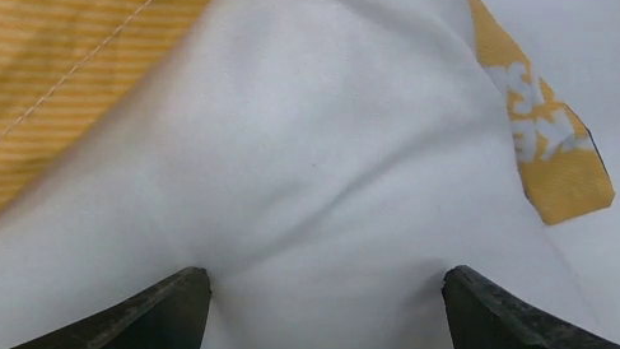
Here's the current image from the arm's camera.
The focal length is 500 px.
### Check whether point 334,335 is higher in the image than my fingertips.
No

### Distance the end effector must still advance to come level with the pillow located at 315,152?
~3 centimetres

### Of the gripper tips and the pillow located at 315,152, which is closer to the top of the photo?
The pillow located at 315,152

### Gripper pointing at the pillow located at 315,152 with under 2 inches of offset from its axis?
Yes

